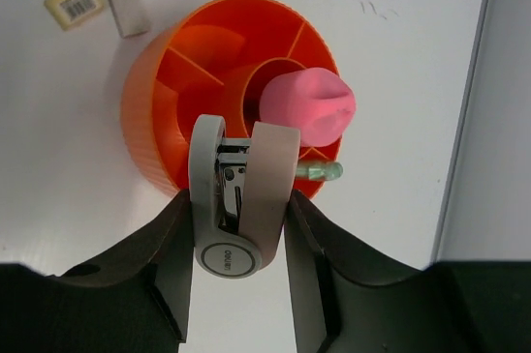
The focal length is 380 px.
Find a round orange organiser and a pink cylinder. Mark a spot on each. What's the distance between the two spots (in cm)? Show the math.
Round orange organiser: at (150, 128), depth ≈ 21.0 cm
Pink cylinder: at (306, 107), depth ≈ 19.0 cm
Difference across the image ≈ 8.3 cm
Depth difference = 21.0 − 19.0 = 2.0 cm
Total distance = √(difference across the image² + depth difference²) = √(8.3² + 2.0²) = 8.5 cm
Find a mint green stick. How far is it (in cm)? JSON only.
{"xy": [320, 170], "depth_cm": 26.6}
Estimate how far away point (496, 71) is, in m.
0.576
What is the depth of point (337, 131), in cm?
20.0
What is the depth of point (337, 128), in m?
0.199
